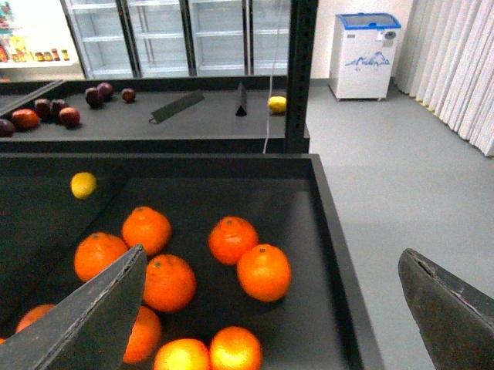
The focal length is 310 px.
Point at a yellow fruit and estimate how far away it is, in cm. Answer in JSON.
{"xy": [82, 184], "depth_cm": 82.2}
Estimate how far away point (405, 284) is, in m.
0.096
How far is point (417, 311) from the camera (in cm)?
8.9
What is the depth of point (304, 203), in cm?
79.4
